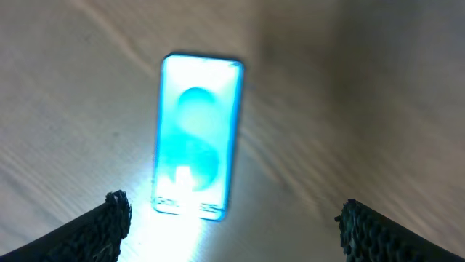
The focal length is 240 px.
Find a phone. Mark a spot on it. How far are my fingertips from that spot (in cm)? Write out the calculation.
Where the fingertips would meet: pixel (231, 214), depth ≈ 9.5 cm
Phone: pixel (200, 84), depth ≈ 22.3 cm
Forward = object depth - fingertip depth = 22.3 - 9.5 = 12.8 cm
Right of the fingertips ≈ -3.0 cm
Down from the fingertips ≈ -7.7 cm
Total distance = √(forward² + right² + down²) = √(12.8² + (-3.0)² + (-7.7)²) = 15.2 cm
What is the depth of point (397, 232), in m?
0.071
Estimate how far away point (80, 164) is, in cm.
24.9
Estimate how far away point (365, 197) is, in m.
0.236
